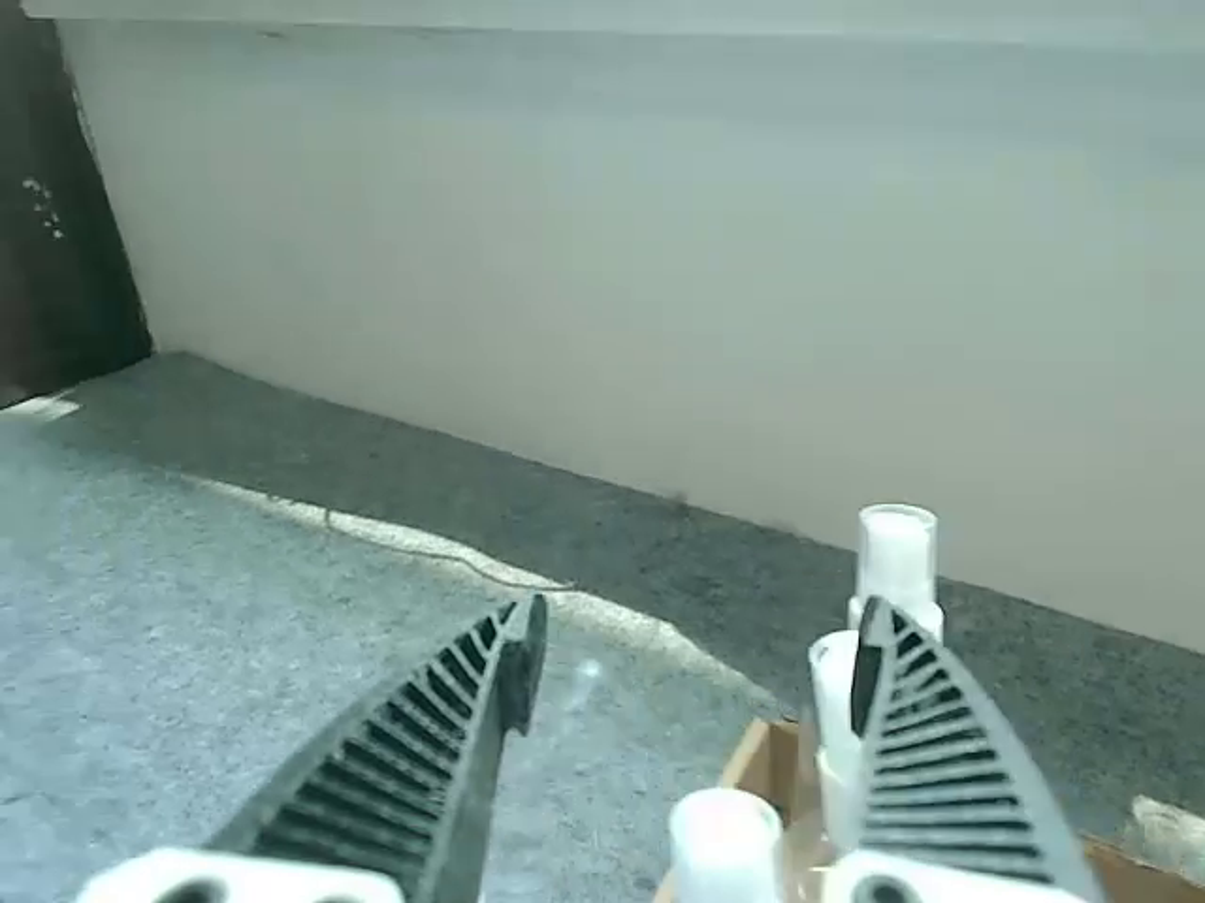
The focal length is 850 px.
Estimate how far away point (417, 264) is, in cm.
49.9
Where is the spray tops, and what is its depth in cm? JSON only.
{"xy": [897, 552], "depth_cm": 20.6}
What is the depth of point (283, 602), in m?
0.406
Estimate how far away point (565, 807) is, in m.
0.306
